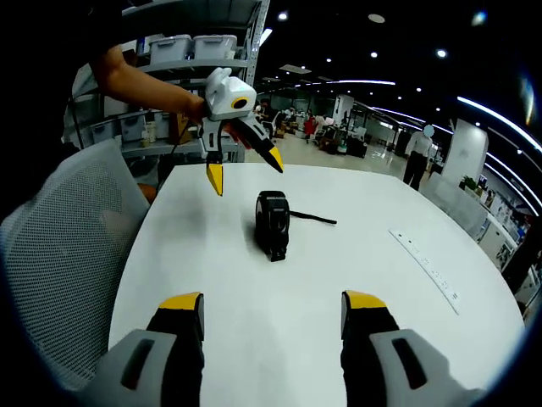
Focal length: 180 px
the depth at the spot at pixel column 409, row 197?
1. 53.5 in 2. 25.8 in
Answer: 2.
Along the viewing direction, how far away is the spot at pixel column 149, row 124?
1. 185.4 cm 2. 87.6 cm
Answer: 2.
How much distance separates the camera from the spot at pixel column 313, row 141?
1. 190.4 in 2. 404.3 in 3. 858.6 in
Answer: 1.
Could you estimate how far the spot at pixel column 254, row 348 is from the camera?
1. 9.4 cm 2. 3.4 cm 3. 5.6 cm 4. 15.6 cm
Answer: 4.
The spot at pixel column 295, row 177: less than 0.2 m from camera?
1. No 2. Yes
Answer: 1.
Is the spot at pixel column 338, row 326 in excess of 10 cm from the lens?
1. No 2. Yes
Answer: 2.
